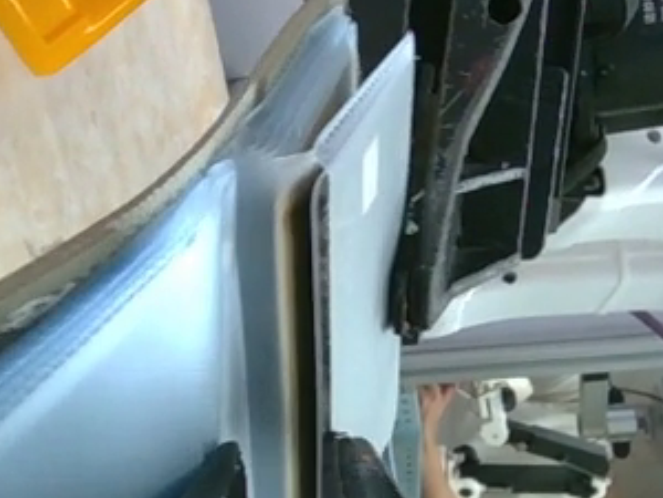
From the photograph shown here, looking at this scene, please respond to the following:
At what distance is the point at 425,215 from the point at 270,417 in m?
0.083

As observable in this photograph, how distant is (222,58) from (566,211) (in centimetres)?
41.9

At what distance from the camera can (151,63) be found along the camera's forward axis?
1.941 ft

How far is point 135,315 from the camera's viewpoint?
0.352 ft

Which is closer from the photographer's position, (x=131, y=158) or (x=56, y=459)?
(x=56, y=459)

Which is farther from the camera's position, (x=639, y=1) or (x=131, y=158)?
(x=131, y=158)

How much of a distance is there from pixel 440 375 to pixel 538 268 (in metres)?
0.426

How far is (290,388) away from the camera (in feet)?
0.463

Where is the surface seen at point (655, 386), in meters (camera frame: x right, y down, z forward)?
(0.378, 0.162, 1.123)

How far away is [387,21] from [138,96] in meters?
0.359

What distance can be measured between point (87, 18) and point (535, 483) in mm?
1332

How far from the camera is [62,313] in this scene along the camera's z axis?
0.098 meters

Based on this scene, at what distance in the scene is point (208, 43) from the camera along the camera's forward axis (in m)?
0.733

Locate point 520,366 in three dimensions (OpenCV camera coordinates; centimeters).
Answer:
(18.0, 11.4, 92.0)

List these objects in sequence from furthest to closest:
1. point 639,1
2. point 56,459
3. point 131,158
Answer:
point 131,158, point 639,1, point 56,459

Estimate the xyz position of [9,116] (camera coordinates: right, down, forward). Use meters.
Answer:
(-0.135, -0.055, 0.399)

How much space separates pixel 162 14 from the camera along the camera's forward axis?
2.041ft

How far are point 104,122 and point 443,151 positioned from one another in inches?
12.78

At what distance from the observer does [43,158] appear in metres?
0.423

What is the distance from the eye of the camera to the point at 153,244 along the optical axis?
114 mm

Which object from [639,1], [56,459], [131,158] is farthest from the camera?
[131,158]

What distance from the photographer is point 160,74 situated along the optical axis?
23.74 inches
